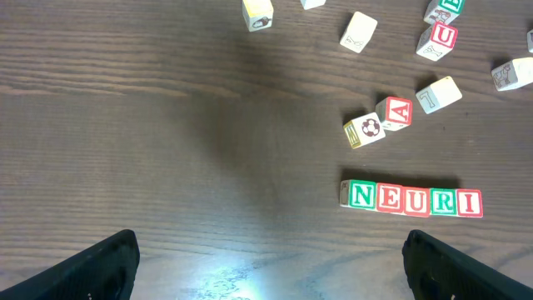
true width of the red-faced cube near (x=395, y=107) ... 0.04 metres
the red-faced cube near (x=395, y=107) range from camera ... 0.31 metres
